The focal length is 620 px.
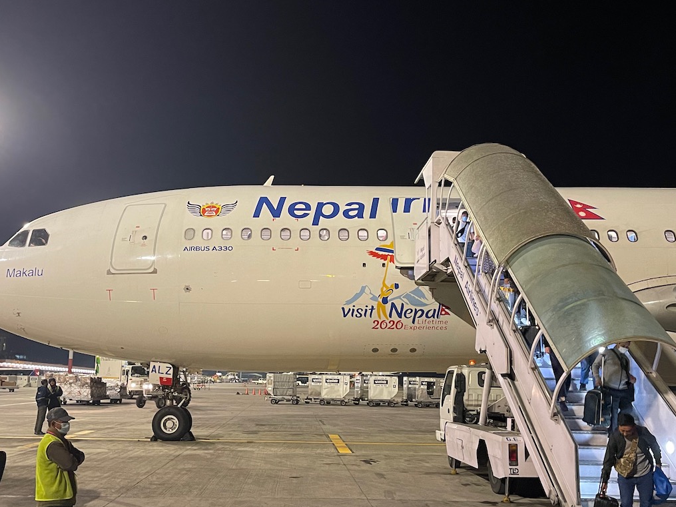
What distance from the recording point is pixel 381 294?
10.9 metres

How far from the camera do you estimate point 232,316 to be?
432 inches

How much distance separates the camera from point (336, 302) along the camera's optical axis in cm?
1083

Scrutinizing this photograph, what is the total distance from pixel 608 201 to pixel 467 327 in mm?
3625

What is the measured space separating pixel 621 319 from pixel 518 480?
11.5 feet

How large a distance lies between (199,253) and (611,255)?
7.27 m

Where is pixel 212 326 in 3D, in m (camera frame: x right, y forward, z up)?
(-2.27, 11.08, -1.33)

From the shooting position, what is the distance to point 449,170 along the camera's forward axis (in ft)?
31.7

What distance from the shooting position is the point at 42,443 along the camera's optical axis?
4790mm

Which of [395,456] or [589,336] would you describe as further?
[395,456]

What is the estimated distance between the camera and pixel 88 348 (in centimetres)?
1170

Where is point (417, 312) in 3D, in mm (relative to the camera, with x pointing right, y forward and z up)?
(1387, 10899, -1039)

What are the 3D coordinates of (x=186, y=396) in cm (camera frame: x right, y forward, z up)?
(-331, 1328, -313)

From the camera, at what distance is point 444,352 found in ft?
36.9

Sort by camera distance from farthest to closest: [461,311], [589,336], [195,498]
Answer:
[461,311], [195,498], [589,336]

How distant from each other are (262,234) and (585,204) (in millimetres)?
5981

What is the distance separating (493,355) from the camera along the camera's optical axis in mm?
7645

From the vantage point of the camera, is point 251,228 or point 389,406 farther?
point 389,406

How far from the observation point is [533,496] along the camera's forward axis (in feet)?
27.5

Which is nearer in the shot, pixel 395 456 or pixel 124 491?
pixel 124 491

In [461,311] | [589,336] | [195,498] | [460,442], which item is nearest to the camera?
[589,336]

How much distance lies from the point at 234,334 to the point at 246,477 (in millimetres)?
2858

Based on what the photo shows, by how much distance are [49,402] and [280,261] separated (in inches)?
279
